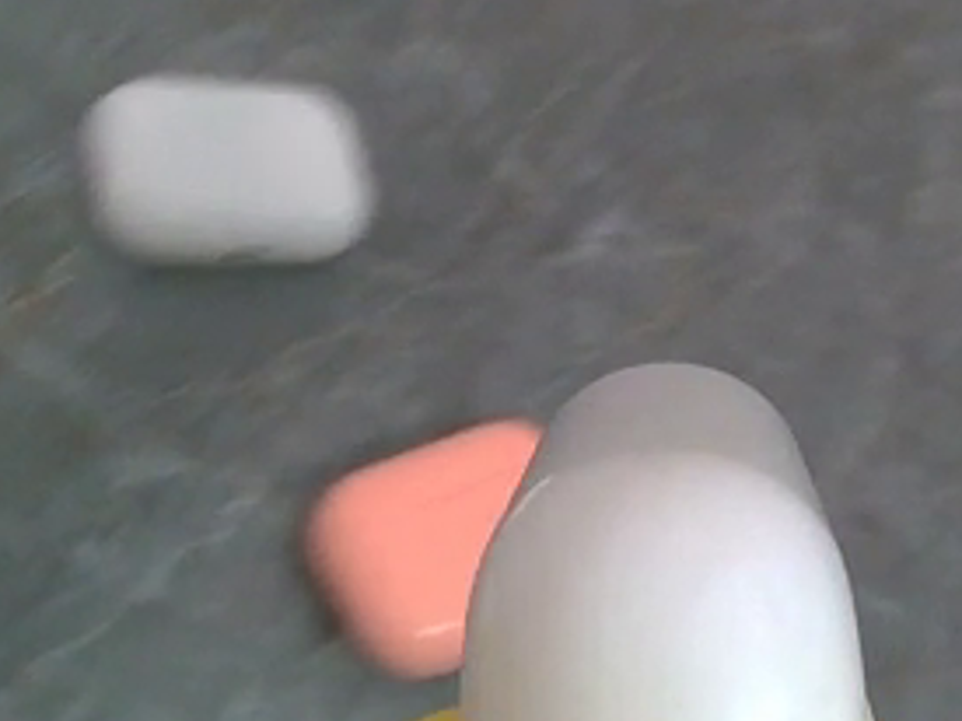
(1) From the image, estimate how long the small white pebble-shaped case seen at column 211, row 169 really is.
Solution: about 6.1 cm
